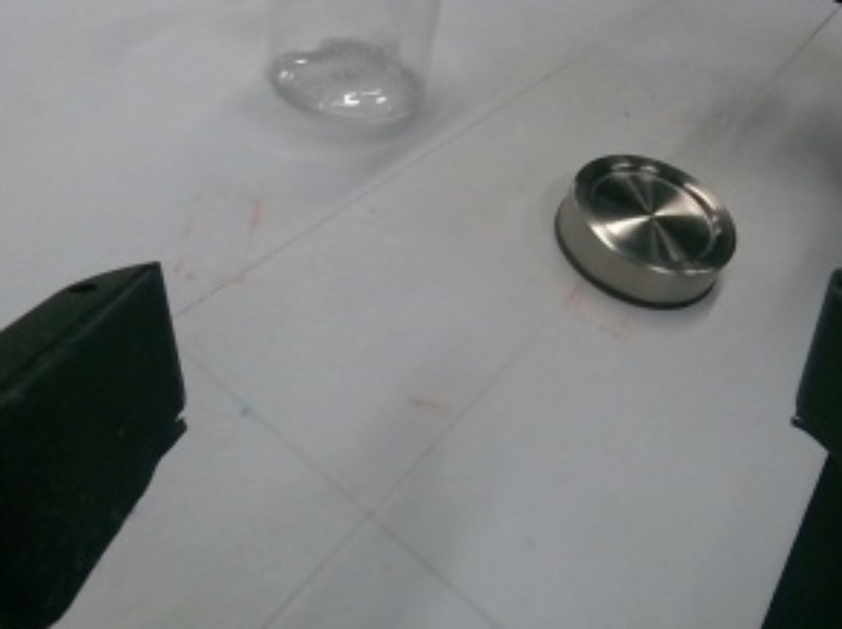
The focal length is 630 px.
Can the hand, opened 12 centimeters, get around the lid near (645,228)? yes
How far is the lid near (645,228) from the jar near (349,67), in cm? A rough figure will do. 15 centimeters
